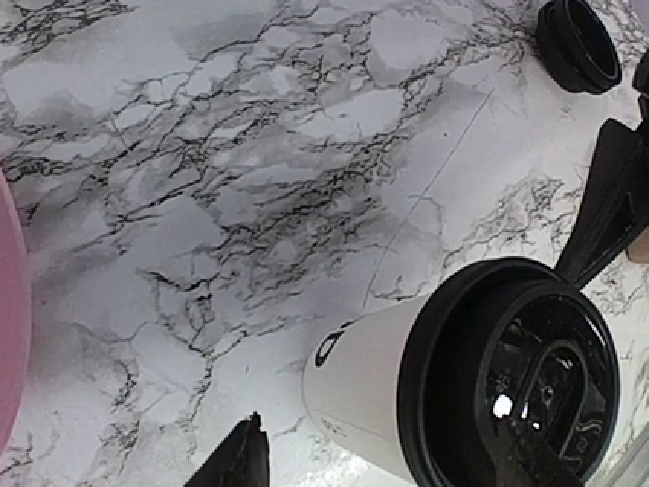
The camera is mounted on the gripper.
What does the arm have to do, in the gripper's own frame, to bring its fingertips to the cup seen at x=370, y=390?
left 3 millimetres; down 36 millimetres; forward 47 millimetres
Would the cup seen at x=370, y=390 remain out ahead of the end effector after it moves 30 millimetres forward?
yes
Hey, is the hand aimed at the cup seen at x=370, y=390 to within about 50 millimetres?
yes
